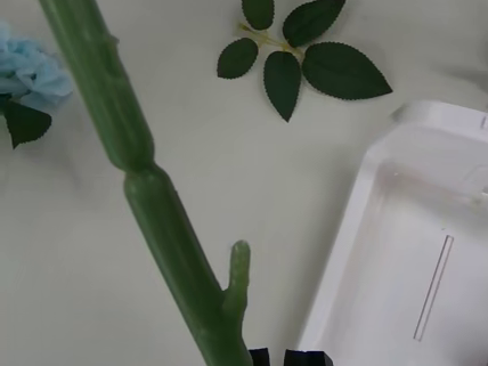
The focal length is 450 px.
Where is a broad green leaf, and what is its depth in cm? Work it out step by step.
Pixel: (330, 67)
Edge pixels: (305, 59), (389, 87)
Size in the image = sqrt((389 - 305)^2 + (87 - 59)^2) = 89 px
True size ≈ 7.2 cm
Distance from the camera = focal length * true size / size in the image = 450 * 7.2 / 89 = 36.4 cm
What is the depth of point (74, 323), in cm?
39.8
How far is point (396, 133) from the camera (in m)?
0.261
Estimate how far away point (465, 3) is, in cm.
34.8
